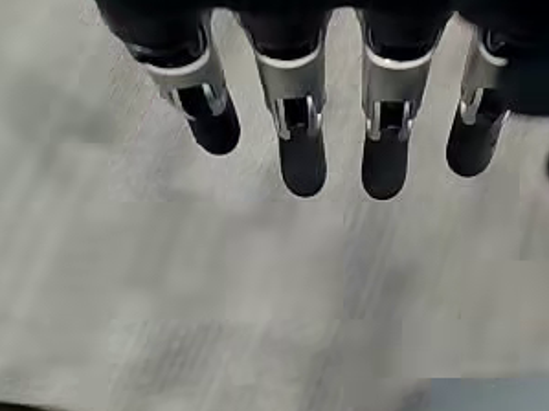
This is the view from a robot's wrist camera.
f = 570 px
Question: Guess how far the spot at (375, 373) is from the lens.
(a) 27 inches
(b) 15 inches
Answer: (a)

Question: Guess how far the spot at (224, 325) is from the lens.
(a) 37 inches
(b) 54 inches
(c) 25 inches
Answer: (c)

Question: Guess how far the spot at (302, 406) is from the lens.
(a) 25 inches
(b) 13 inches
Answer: (a)

